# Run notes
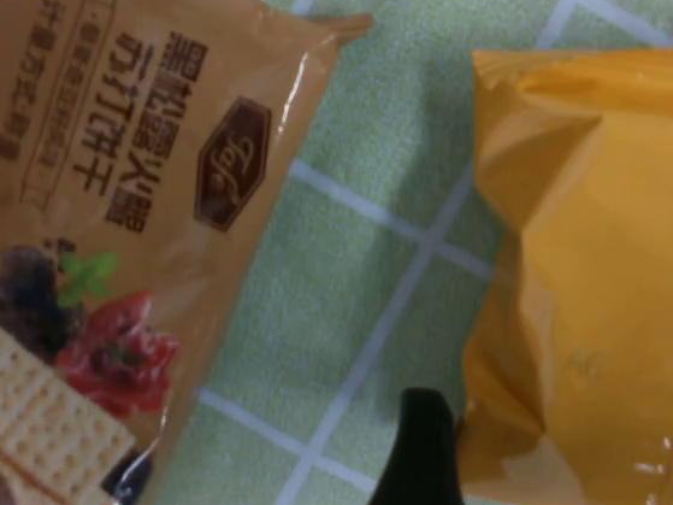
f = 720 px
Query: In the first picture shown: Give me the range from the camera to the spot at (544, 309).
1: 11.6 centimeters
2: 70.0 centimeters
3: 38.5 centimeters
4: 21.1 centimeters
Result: 1
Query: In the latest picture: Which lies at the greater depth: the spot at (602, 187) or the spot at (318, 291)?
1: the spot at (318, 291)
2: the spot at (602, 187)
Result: 1
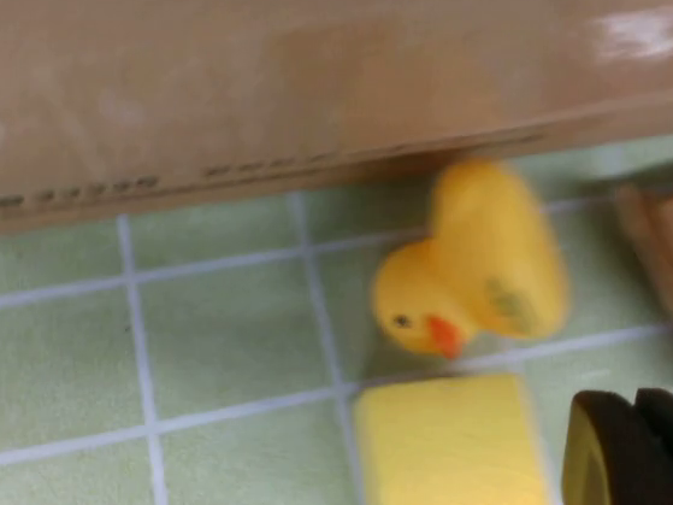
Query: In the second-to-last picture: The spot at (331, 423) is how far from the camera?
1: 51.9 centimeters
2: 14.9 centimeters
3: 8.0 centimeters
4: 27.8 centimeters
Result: 2
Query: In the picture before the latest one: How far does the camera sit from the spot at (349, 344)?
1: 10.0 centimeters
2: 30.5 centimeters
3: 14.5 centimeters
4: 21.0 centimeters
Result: 3
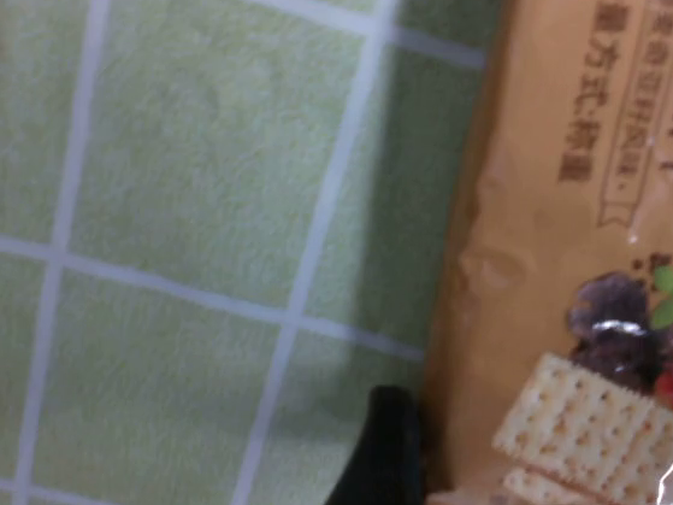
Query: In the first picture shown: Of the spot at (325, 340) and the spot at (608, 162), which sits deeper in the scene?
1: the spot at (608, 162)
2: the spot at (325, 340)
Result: 2
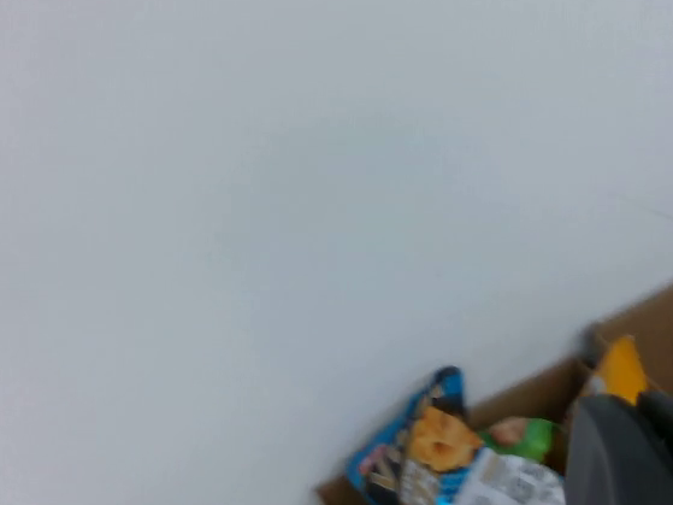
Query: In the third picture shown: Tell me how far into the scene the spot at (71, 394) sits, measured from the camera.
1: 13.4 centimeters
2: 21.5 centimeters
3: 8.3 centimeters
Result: 1
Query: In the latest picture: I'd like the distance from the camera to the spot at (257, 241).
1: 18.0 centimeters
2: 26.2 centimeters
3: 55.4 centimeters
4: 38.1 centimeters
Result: 3
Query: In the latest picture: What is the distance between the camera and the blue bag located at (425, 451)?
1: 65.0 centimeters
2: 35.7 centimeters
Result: 1
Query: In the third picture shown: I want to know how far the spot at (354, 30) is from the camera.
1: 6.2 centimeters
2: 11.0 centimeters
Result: 2
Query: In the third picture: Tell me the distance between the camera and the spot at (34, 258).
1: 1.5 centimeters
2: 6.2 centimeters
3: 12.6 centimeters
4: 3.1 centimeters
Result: 3
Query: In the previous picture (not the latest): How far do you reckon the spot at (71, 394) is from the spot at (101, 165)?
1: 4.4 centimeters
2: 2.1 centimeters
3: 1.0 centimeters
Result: 1
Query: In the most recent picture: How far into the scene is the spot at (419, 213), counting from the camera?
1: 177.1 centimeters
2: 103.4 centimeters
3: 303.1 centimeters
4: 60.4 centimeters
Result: 4
